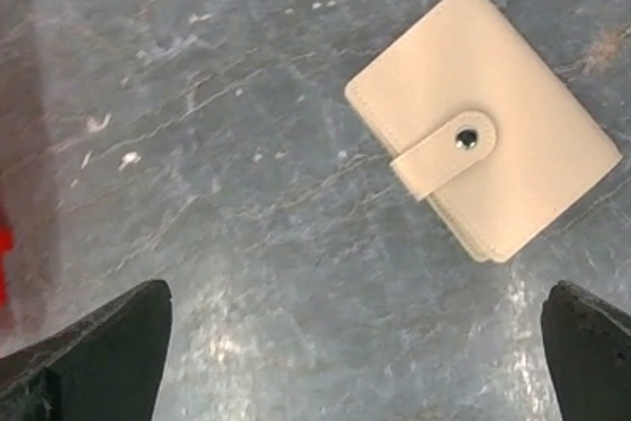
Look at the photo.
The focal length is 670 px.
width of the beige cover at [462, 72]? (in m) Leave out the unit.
0.103
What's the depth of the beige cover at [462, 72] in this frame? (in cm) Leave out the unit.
29.0
